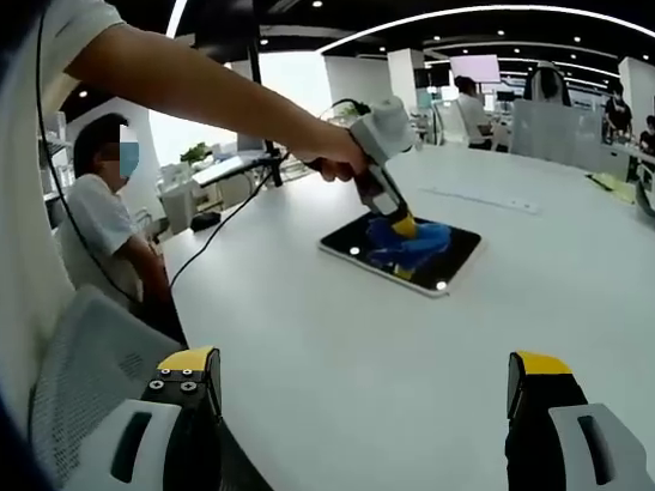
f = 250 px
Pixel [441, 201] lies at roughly 19.2 in from the camera.
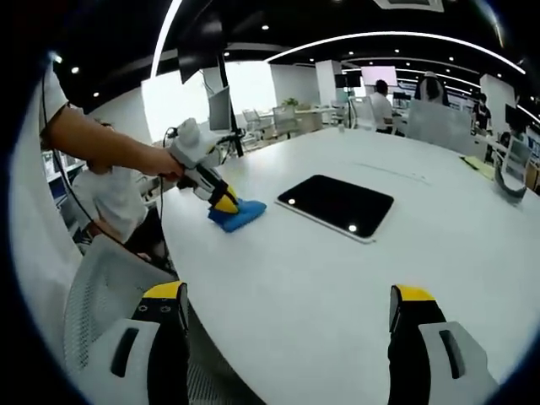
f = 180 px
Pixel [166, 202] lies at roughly 21.1 in from the camera.
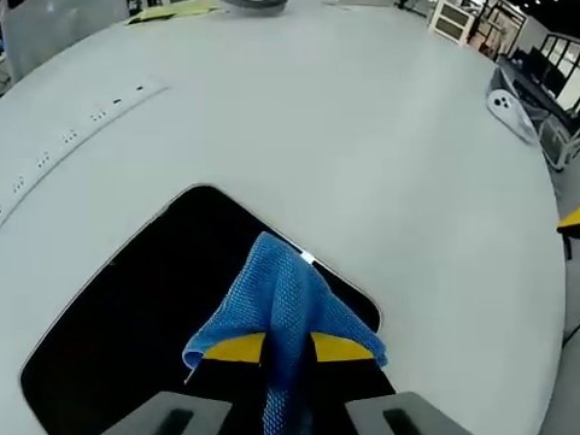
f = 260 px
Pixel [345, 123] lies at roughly 9.8 in from the camera.
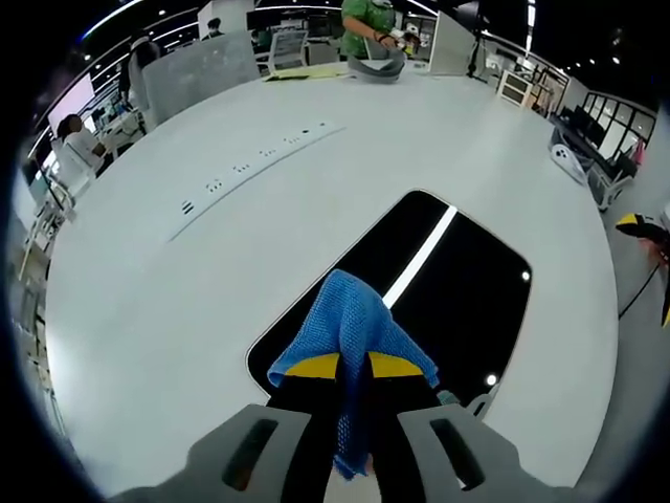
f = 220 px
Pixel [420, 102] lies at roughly 16.3 in from the camera.
